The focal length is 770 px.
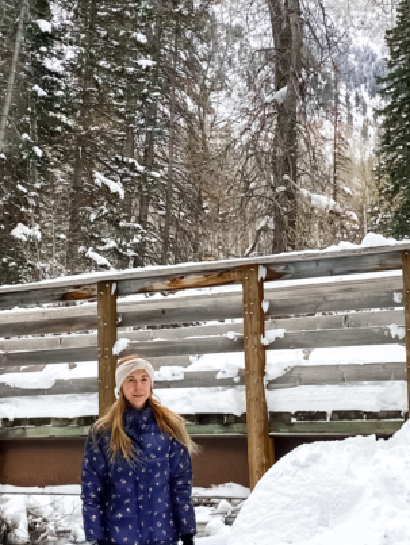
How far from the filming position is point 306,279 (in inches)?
286

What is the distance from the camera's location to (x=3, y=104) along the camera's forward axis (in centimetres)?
1961

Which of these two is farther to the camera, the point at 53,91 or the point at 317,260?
the point at 53,91

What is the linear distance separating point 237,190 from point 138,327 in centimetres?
437

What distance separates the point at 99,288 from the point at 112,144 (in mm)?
13921

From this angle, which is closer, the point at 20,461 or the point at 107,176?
the point at 20,461

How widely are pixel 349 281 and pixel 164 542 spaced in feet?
12.2

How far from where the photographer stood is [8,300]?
8425 mm

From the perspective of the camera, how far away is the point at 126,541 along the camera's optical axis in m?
3.78

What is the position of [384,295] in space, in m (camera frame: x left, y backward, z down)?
(-1.58, -6.88, 0.20)

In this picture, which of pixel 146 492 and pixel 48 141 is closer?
pixel 146 492

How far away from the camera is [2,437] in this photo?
8.23 metres

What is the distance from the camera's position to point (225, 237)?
23.3m

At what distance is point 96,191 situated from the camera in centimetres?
2038

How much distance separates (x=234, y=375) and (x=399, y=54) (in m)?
23.4

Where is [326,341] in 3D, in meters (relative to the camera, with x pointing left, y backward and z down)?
(-1.10, -7.04, 0.63)

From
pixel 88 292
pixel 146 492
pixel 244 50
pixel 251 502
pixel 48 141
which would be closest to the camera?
pixel 146 492

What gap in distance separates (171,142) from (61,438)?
44.6 ft

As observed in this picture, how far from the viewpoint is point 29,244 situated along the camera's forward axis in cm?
1995

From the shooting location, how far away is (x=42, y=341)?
8.45 m

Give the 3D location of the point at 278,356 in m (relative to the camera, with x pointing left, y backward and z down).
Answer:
(-0.72, -7.74, 0.84)

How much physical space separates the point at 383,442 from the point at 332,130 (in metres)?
9.68

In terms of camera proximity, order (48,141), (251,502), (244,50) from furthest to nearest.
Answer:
(48,141) > (244,50) > (251,502)
